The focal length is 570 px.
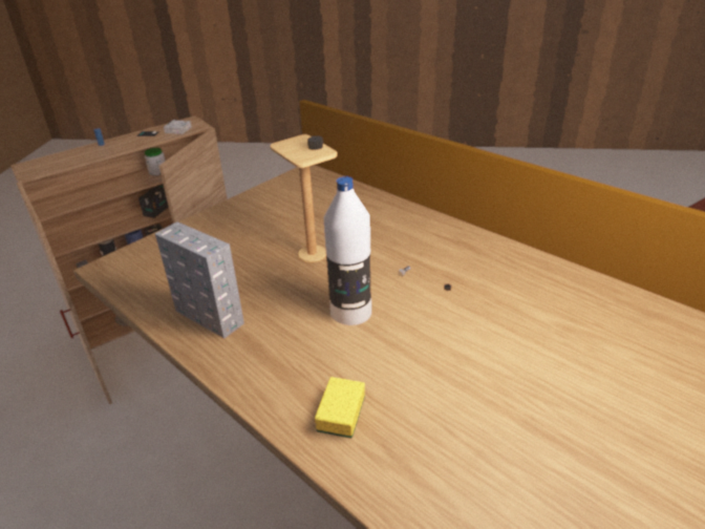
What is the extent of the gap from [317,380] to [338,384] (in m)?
0.072

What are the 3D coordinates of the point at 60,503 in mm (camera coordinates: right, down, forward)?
(-1006, 822, 1916)

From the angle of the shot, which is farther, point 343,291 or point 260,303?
point 260,303

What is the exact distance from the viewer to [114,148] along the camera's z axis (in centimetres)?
228.1

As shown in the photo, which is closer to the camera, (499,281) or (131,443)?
(499,281)

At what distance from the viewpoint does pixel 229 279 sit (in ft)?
3.687

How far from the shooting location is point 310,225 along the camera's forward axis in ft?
4.433

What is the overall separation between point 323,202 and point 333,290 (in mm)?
535

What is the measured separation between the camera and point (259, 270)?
1368 millimetres

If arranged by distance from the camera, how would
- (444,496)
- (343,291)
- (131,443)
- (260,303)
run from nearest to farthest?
1. (444,496)
2. (343,291)
3. (260,303)
4. (131,443)

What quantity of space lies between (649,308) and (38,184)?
2.218 metres

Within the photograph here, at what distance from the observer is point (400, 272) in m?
1.321

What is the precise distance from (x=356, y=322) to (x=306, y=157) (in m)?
0.364

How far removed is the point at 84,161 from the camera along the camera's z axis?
219.0cm

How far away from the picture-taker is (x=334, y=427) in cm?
94.8

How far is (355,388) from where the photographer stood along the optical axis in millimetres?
998

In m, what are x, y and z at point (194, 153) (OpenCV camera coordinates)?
(-0.647, -0.453, 2.308)

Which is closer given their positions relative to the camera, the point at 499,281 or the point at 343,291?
the point at 343,291

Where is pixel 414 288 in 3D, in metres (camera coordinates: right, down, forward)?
(0.138, 0.053, 1.289)

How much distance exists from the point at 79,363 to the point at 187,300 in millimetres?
1598

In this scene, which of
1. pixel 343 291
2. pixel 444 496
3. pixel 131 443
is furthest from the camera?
pixel 131 443

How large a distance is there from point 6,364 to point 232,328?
6.149 feet

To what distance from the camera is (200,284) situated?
3.668 ft
